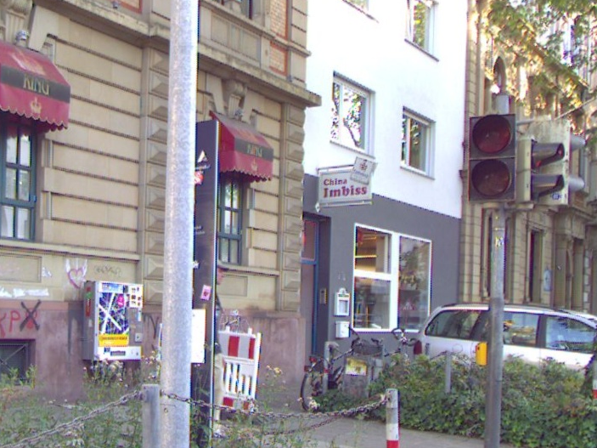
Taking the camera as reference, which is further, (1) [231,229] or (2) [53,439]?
(1) [231,229]

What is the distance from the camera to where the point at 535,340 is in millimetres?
14501

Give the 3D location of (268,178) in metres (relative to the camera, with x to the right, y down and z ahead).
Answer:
(-0.58, -0.79, 15.28)

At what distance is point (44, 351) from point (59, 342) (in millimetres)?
310

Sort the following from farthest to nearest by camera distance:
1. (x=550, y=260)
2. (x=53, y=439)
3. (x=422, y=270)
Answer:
1. (x=550, y=260)
2. (x=422, y=270)
3. (x=53, y=439)

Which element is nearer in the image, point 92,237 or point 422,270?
point 92,237

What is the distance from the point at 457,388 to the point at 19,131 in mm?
6322

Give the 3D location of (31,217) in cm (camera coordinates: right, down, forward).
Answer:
(-341, -12, 1043)

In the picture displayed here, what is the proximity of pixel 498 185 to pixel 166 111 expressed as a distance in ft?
16.0

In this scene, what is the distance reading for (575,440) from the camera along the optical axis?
9.84 meters

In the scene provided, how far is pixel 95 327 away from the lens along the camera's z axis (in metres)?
10.9

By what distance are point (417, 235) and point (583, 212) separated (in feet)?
43.6

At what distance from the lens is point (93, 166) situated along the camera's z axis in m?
11.4

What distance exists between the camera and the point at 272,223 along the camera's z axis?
15.4m

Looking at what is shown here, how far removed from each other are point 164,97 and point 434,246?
1888 centimetres

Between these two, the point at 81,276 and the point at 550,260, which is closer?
the point at 81,276

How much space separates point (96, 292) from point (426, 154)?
42.1 ft

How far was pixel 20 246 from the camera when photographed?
1010cm

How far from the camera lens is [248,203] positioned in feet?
47.9

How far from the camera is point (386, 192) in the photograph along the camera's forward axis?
19876mm

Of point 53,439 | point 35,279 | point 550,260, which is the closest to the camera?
point 53,439

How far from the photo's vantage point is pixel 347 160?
16.6m

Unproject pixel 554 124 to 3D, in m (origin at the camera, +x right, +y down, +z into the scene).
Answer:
(2.22, -0.82, 8.31)
